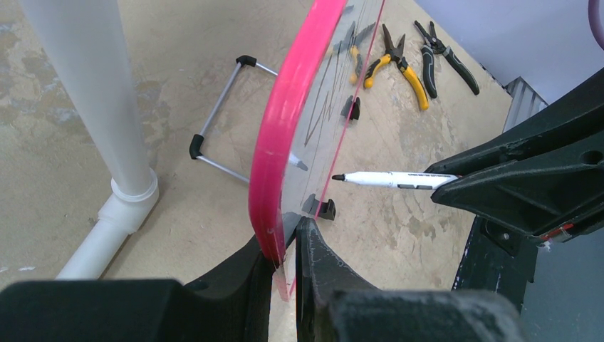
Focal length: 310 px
Query: What's the horizontal offset of the marker at pixel [420, 181] from the tool tip in this view? I need it in centimeters.
Result: right: 7.6
Query: Estimate how far the white pipe at pixel [76, 25] sits to the left or right of the gripper tips. I need it in centimeters.
Result: left: 6.4
Query: By how much should the gripper move forward to bring its tips level with the white pipe at pixel [76, 25]? I need it in centimeters.
Result: 1.7
